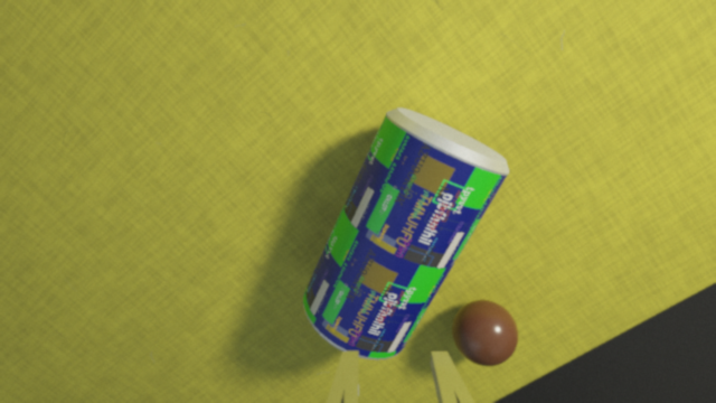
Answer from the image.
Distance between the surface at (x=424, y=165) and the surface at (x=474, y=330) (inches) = 4.7
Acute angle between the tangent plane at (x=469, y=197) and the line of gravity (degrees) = 66
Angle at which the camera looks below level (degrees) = 69
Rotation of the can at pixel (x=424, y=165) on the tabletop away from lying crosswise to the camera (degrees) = 66
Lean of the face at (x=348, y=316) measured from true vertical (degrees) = 71
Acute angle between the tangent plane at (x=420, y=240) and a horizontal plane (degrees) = 4
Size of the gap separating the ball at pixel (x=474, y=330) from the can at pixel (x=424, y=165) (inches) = 1.2
